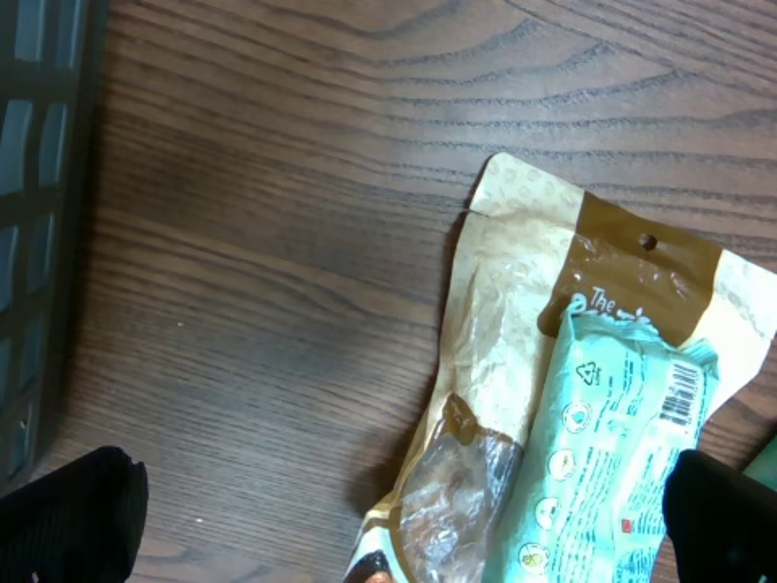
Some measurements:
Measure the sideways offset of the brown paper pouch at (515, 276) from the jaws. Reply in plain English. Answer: The side-to-side move that centers the gripper on the brown paper pouch at (515, 276) is 5.2 centimetres to the right.
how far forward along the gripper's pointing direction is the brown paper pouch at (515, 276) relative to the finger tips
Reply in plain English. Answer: In the gripper's forward direction, the gap from the tips to the brown paper pouch at (515, 276) measures 12.3 centimetres.
